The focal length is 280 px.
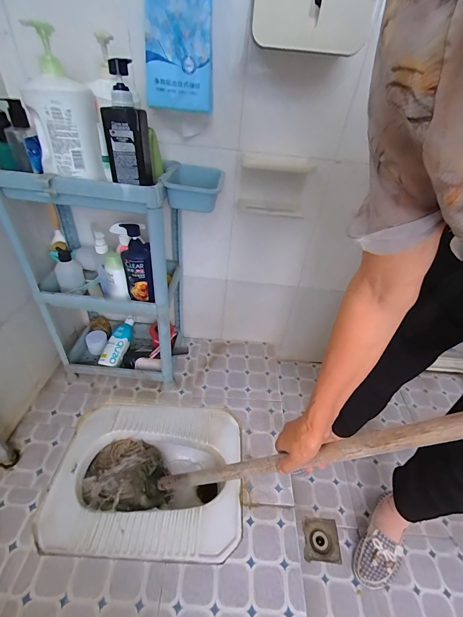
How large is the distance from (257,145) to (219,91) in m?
0.147

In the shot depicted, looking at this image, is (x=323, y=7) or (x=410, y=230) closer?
(x=410, y=230)

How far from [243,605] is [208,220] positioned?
3.089 feet

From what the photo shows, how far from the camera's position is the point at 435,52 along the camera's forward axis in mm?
141

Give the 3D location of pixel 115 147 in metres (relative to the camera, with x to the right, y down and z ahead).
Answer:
(-0.220, -0.306, 0.532)

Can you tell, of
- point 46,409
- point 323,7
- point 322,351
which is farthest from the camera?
point 322,351

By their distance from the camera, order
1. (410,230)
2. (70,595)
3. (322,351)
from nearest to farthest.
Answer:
(410,230) → (70,595) → (322,351)

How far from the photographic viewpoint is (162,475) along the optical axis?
0.756 metres

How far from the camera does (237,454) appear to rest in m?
0.820

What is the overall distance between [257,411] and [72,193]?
78.3cm

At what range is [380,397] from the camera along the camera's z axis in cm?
69.8

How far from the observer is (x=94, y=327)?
1060 mm

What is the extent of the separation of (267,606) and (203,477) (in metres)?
0.277

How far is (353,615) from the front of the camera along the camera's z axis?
65.8cm

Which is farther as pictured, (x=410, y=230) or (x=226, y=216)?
(x=226, y=216)

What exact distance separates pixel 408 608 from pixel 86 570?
759 mm

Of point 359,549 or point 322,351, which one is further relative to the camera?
point 322,351

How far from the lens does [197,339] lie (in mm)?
1196

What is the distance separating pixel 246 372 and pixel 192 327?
264 millimetres

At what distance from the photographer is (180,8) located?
1.747ft

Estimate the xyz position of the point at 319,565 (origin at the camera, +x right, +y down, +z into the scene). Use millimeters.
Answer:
(225, 661, 720)

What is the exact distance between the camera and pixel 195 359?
1082 millimetres

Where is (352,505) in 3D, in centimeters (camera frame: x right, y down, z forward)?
(35.9, 58.6, 83.4)
